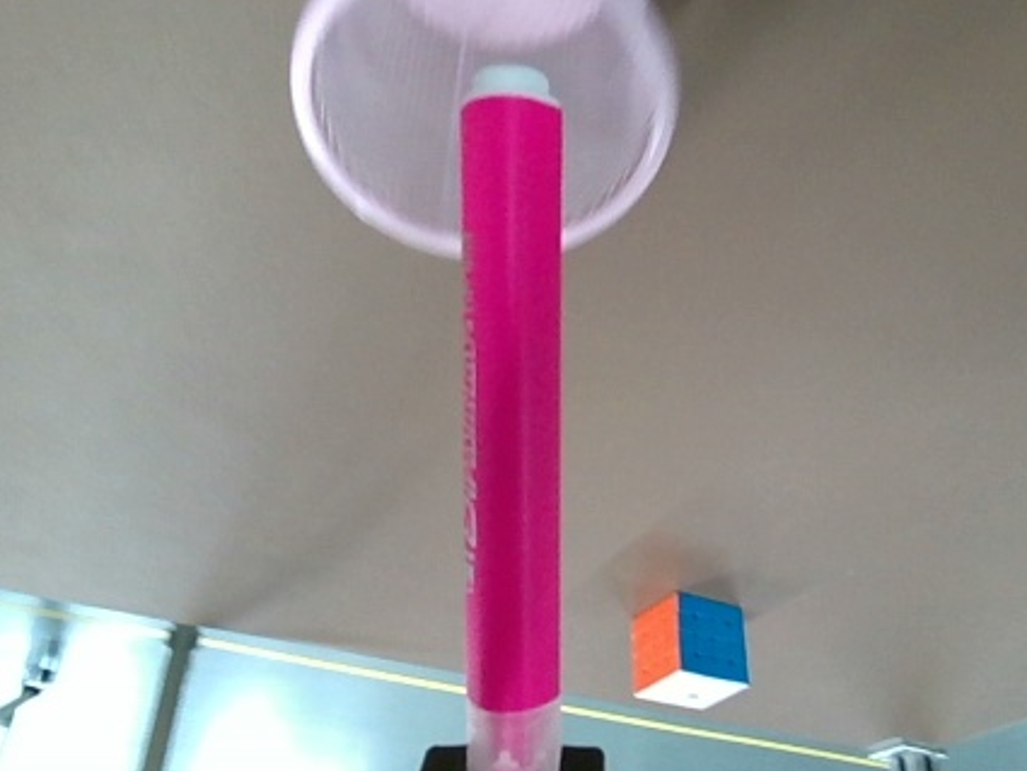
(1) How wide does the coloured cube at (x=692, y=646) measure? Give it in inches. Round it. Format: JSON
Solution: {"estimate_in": 3}
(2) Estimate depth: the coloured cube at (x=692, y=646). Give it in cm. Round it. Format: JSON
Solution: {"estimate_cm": 66}
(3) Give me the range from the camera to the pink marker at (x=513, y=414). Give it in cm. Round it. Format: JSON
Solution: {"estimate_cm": 13}
